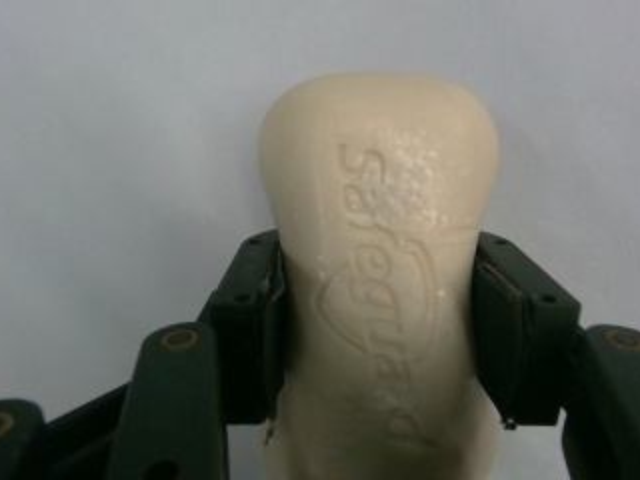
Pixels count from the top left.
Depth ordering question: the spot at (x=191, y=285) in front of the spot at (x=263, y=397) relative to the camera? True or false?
false
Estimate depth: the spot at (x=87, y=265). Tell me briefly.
139 millimeters.
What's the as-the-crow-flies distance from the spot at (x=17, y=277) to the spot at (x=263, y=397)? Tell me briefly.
I get 110 millimeters.
